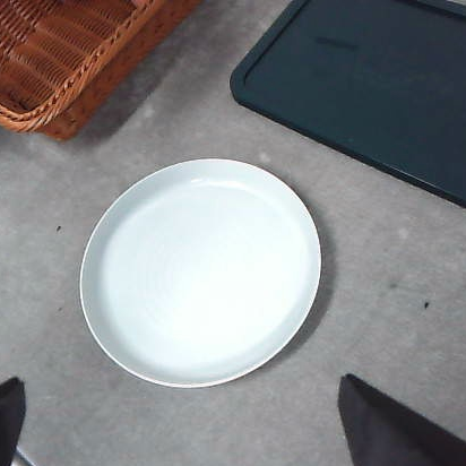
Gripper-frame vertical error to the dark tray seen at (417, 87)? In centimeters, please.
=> 6.0 centimetres up
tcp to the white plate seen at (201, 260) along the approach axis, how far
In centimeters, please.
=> Around 27.0 centimetres
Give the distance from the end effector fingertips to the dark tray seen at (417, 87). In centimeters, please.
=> Around 38.1 centimetres
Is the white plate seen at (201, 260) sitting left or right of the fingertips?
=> Right
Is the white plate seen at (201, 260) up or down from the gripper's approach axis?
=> Down
